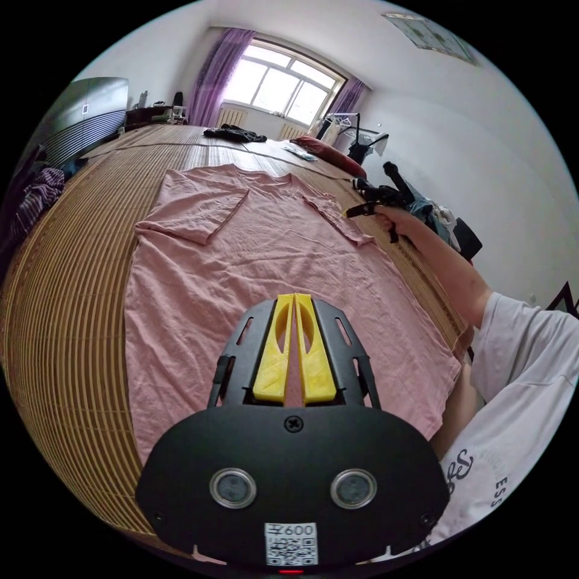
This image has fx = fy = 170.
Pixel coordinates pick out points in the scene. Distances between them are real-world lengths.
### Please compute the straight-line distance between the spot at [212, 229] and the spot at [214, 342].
40.6 cm

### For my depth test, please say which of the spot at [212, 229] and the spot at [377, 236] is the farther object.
the spot at [377, 236]

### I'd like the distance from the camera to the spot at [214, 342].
36.7 cm

